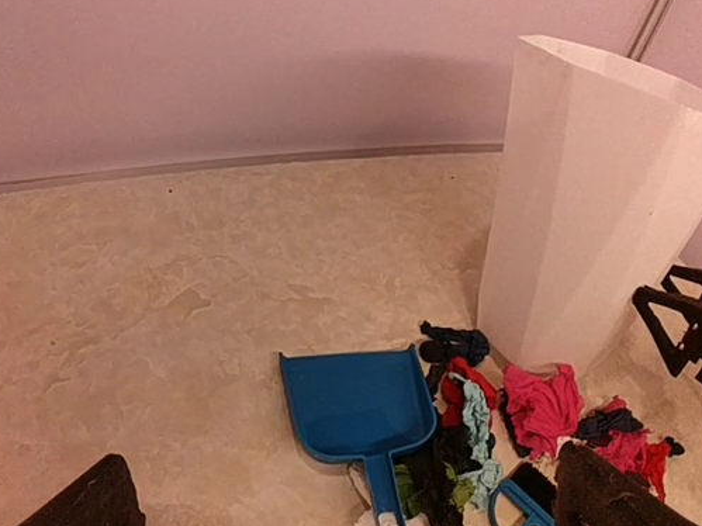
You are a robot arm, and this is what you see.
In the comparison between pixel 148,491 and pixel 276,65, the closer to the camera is pixel 148,491.
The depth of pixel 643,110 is 278 mm.
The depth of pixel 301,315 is 479 mm.
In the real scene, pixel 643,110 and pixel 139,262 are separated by 459 mm, point to point.
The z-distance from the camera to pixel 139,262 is 469 mm.
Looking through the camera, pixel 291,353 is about 447 mm away.
